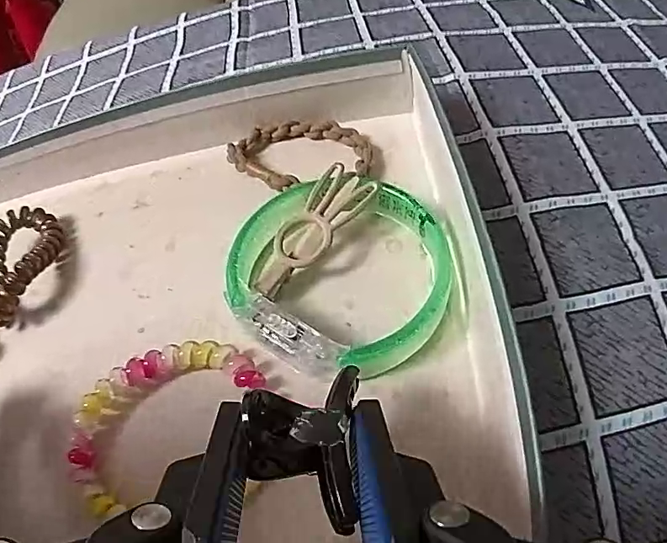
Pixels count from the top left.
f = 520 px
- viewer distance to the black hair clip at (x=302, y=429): 11.8 cm
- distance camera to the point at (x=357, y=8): 29.5 cm
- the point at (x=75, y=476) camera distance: 14.7 cm
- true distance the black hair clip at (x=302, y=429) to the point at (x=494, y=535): 5.8 cm
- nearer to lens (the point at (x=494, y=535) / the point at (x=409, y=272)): the point at (x=494, y=535)
